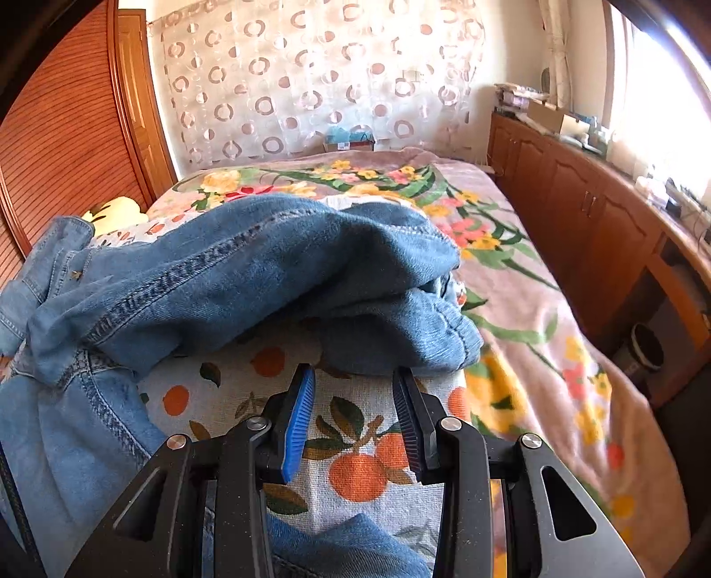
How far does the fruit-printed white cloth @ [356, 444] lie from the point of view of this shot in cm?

12.1 centimetres

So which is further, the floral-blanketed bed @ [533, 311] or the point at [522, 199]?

the point at [522, 199]

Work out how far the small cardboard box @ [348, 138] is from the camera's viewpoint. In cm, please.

154.0 centimetres

